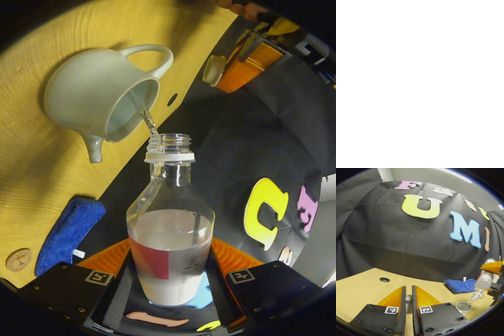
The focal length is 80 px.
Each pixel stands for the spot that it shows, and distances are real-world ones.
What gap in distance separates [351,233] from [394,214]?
16.34 inches

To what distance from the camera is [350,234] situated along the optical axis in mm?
404

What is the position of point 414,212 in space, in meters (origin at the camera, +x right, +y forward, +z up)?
(-0.032, 0.510, 0.354)

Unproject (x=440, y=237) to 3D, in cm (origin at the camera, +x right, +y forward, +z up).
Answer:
(15.4, 53.6, 12.1)

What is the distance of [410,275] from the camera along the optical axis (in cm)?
52.8

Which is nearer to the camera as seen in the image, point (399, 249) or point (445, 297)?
point (445, 297)

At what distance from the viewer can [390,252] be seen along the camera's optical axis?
1.596ft

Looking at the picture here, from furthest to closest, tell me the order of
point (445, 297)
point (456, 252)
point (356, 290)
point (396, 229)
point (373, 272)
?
point (456, 252), point (396, 229), point (373, 272), point (445, 297), point (356, 290)

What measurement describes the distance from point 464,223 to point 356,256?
998 mm

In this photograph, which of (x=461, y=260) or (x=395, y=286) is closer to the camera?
(x=395, y=286)

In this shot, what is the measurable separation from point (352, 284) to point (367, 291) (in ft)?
0.267

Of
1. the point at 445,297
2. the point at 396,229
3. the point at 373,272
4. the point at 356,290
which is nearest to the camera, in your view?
the point at 356,290

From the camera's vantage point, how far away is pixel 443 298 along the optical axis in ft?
0.954

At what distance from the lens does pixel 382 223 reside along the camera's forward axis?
47.0 cm

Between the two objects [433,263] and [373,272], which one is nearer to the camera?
[373,272]

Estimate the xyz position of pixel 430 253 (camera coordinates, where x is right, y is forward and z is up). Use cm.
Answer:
(7.7, 52.2, -1.4)

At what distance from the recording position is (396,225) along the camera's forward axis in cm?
49.0

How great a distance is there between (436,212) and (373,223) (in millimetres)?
527

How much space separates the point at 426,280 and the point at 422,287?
0.467ft

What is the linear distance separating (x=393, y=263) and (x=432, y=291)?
0.341 metres

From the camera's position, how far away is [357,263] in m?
0.434

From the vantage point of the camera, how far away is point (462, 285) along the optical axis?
0.418 meters

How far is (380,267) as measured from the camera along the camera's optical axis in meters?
0.503
